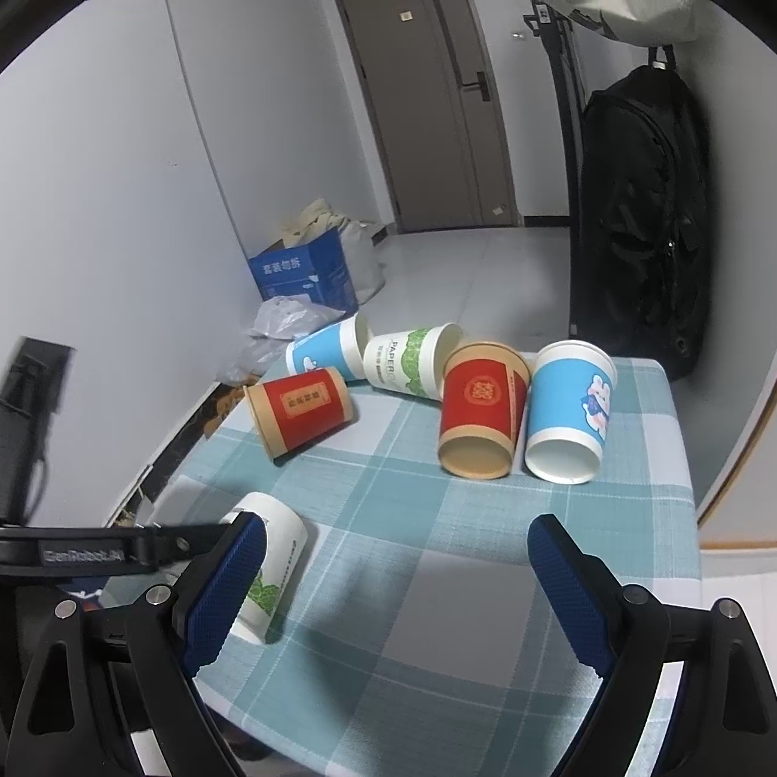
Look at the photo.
Query: Keeping the black backpack at pixel (643, 268) where it is, which way must the red cup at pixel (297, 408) be moved to reach it, right or left?
Result: Right
Query: The black backpack at pixel (643, 268) is the target. Does the blue box at pixel (314, 268) need to go farther from the camera or closer to it to reach it? Answer with one word.
Result: Closer
Query: Consider the black backpack at pixel (643, 268). Is the blue box at pixel (314, 268) to its right or its left in the image?
Result: Left
Query: Relative to the camera, is the red cup closer or farther than the blue box at pixel (314, 268)?
Result: Closer
Query: Using the red cup as the origin, is the blue box at pixel (314, 268) up or down along the image's vertical axis?
Result: Up
